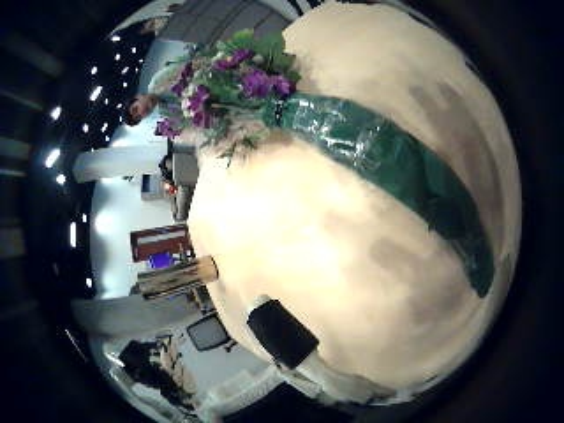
What distance is the spot at pixel column 358, row 212 from the camera at in millimeters? Roughly is fine. Just the number. 122
For this image, is the camera closer to the spot at pixel column 171, row 240 or not, when compared with the spot at pixel column 272, row 194? No.
So how far is the spot at pixel column 342, row 298 from the spot at pixel column 272, row 194 in millimeters? Roughly is fine. Just the number. 176
Which one's further back, the spot at pixel column 325, row 129 or the spot at pixel column 371, row 254? spot at pixel column 371, row 254
Work out how far the spot at pixel column 296, row 205 is from the camera's viewpoint. (Unit: millimeters) Roughly is fine. Just the number. 175
Estimate the camera's range to the spot at pixel column 342, row 298. (Unit: millimeters) Roughly is fine. Just the number. 136
